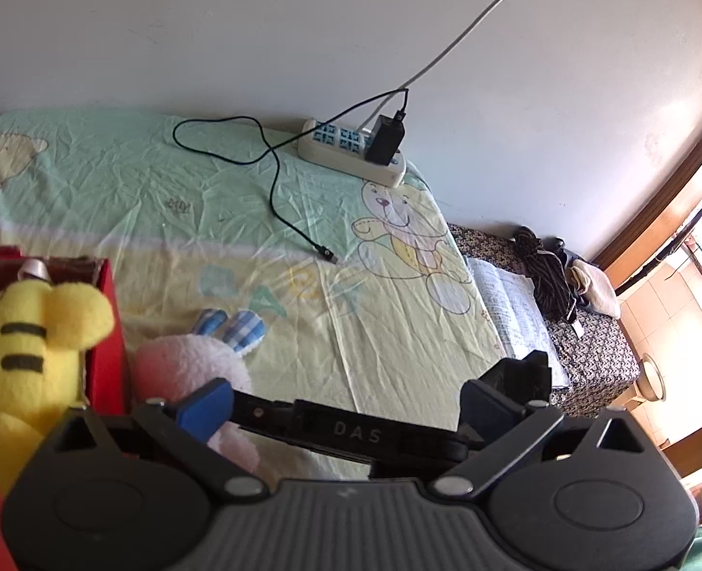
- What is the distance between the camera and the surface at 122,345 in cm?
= 18.7
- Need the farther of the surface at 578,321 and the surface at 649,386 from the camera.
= surface at 649,386
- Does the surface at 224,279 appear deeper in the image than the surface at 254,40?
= No.
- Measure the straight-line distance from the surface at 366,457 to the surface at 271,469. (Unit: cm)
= 11.9
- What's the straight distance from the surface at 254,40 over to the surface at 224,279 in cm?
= 35.5
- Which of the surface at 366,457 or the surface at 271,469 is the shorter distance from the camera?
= surface at 366,457
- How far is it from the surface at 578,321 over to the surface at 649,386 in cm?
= 141.6
